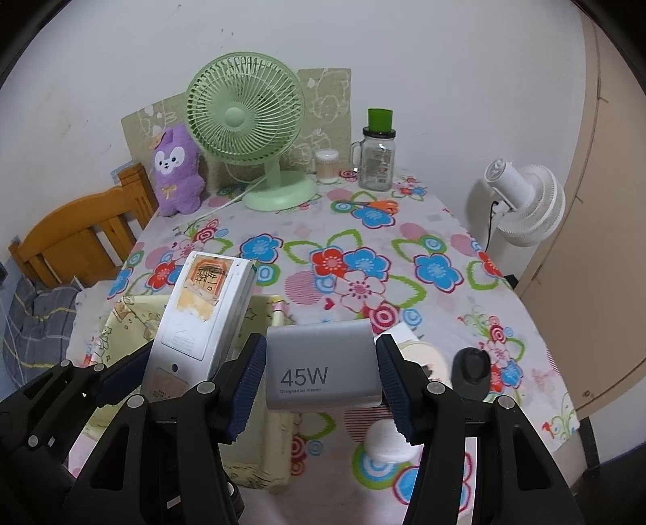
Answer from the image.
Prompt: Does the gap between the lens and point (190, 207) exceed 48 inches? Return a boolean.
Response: false

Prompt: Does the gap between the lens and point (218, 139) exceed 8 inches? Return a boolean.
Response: true

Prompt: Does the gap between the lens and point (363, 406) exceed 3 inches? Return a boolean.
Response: true

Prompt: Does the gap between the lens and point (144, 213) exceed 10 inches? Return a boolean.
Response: true

